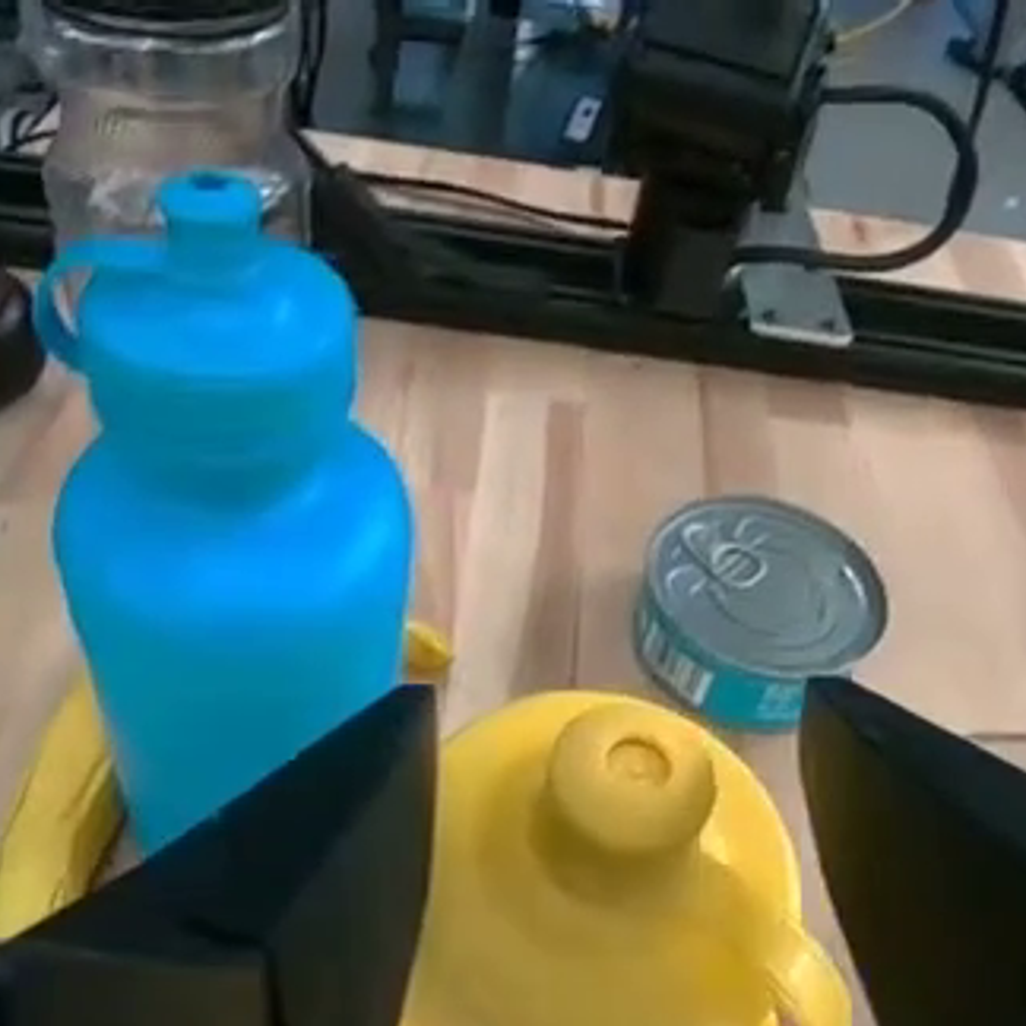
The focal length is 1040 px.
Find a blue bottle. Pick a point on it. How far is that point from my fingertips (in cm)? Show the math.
Where the fingertips would meet: at (644, 737), depth ≈ 10.9 cm
Blue bottle: at (235, 520), depth ≈ 19.0 cm
Forward = object depth - fingertip depth = 19.0 - 10.9 = 8.1 cm
Right of the fingertips ≈ -6.7 cm
Down from the fingertips ≈ -2.6 cm
Straight-line distance = √(forward² + right² + down²) = √(8.1² + (-6.7)² + (-2.6)²) = 10.8 cm
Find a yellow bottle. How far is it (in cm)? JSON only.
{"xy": [615, 961], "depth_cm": 9.9}
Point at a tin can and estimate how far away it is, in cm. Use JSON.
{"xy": [761, 590], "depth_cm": 35.6}
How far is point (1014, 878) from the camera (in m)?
0.07
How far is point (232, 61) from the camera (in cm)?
25.6
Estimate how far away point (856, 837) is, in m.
0.09
